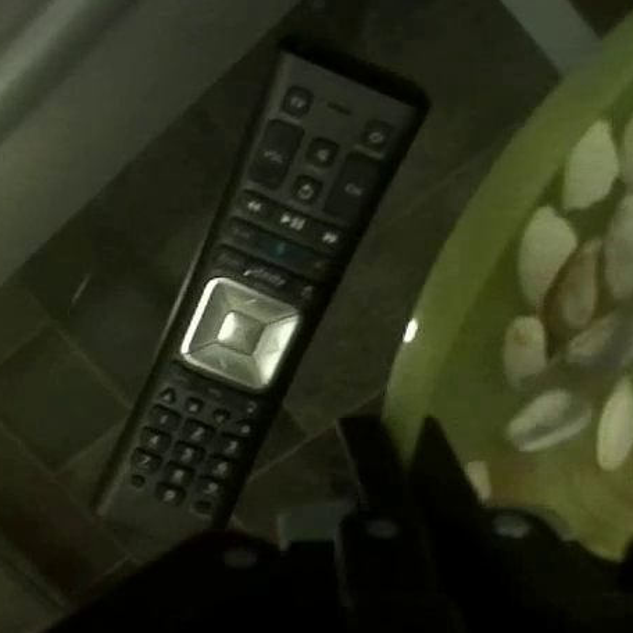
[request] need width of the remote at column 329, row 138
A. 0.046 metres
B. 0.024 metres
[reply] A.
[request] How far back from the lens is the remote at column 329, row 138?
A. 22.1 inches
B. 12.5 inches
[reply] B.
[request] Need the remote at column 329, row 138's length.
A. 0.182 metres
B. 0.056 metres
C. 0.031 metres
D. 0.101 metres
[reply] A.
